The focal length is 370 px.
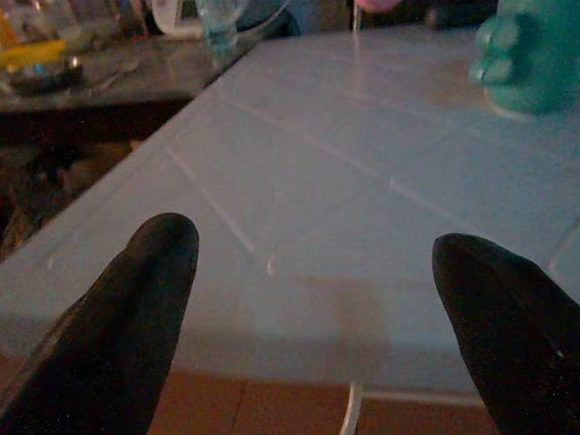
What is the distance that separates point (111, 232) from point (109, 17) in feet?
3.55

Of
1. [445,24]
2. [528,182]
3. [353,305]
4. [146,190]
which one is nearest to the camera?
[353,305]

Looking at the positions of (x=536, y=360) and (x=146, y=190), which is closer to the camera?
(x=536, y=360)

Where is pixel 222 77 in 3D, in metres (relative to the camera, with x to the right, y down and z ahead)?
(-0.107, -0.208, 0.554)

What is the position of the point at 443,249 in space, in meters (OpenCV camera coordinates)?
(0.039, 0.009, 0.096)

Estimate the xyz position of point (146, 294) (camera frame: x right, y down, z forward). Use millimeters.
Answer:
(-27, 15, 68)

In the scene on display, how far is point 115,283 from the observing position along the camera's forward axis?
0.07 metres

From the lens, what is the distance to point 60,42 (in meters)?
0.79

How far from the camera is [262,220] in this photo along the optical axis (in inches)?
8.89

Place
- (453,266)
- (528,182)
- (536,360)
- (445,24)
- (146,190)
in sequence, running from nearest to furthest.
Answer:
(536,360), (453,266), (528,182), (146,190), (445,24)

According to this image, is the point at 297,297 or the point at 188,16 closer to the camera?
the point at 297,297

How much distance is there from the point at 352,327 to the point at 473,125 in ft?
0.76

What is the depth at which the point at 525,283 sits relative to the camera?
0.229 ft

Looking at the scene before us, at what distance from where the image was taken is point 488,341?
0.08 metres

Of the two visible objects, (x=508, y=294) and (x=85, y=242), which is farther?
(x=85, y=242)

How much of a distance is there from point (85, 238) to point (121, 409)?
20.0 centimetres

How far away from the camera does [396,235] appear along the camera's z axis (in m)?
0.20

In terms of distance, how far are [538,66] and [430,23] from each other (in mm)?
413

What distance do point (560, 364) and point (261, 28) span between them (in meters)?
0.93

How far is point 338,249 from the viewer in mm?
195

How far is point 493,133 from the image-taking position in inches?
11.40

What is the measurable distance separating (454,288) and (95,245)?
0.21 metres

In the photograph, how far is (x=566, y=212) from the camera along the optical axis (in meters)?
0.20
